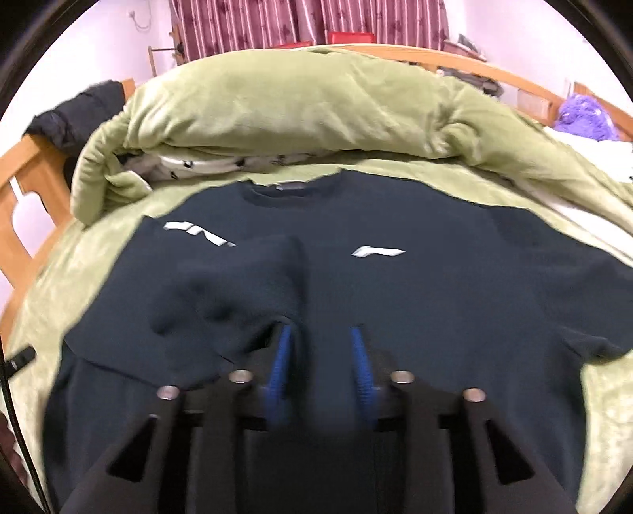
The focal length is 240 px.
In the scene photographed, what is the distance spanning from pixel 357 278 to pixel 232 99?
0.35 m

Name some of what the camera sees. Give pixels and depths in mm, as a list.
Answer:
- dark sweatshirt [396,316]: 188 mm

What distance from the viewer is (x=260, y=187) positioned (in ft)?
1.16

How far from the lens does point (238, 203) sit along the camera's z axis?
0.33 metres

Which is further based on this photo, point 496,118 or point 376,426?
point 496,118

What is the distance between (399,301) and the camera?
197 mm

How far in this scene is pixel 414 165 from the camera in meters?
0.37

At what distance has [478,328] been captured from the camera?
167mm

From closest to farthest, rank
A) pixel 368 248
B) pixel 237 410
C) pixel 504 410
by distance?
pixel 237 410 → pixel 504 410 → pixel 368 248

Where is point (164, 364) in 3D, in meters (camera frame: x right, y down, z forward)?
(-0.137, 0.082, 0.168)

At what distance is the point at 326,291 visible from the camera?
212mm

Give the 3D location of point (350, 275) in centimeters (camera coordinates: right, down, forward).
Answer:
(2.7, 0.6, 22.3)

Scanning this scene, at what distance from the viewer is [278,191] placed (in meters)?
0.34

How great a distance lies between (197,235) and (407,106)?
39.0cm

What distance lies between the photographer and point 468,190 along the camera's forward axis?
1.035ft

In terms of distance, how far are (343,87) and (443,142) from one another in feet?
0.68

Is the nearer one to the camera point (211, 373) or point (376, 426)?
point (376, 426)

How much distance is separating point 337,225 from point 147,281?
0.23m
